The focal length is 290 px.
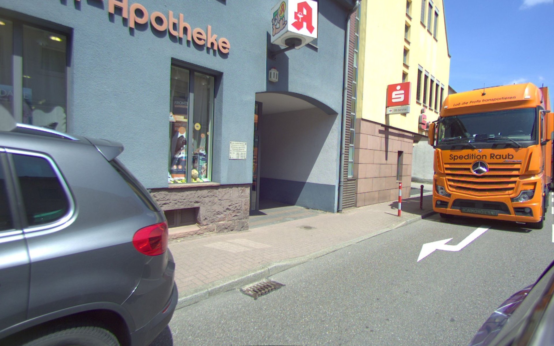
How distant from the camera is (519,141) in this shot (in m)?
7.25

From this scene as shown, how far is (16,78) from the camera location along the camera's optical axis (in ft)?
11.7

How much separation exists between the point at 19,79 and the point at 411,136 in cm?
1370

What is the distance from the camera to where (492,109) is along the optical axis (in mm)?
7803

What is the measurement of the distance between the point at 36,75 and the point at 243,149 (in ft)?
11.4

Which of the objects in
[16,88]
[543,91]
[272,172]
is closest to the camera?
[16,88]

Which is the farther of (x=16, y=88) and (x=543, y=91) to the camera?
(x=543, y=91)

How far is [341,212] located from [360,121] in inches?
123

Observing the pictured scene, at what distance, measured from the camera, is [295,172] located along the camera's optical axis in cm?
986

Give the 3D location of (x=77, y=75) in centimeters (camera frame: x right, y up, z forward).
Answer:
(-262, 122, 384)

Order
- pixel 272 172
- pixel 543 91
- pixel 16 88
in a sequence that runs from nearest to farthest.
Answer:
pixel 16 88 < pixel 543 91 < pixel 272 172

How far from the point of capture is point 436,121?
905cm

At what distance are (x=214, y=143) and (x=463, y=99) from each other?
7.32m

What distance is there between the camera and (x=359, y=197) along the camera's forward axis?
9913mm

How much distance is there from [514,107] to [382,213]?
431cm

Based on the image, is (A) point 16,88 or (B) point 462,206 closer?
(A) point 16,88

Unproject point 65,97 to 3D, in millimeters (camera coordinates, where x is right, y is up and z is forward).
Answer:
(-2968, 998, 4081)

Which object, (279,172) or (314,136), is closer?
(314,136)

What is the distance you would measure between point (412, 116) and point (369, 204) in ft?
17.4

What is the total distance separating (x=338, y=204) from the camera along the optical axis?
347 inches

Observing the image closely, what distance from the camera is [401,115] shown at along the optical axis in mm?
12185

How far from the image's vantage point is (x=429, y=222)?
26.8ft

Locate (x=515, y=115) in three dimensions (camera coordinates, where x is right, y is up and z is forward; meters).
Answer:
(7.34, 1.59, 8.67)
